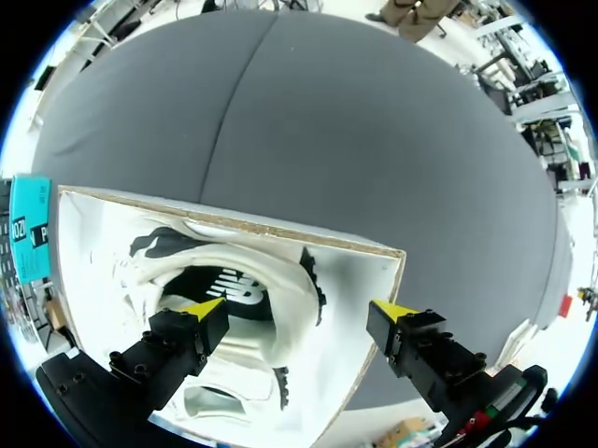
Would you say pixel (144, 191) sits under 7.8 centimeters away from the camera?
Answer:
no
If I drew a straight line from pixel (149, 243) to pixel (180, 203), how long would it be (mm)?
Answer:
65 millimeters
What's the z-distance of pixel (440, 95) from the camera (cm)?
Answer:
20.2 centimeters
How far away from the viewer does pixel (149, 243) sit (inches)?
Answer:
5.5 inches
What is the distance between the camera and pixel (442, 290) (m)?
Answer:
0.224 meters
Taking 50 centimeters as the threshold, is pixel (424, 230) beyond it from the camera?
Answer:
no
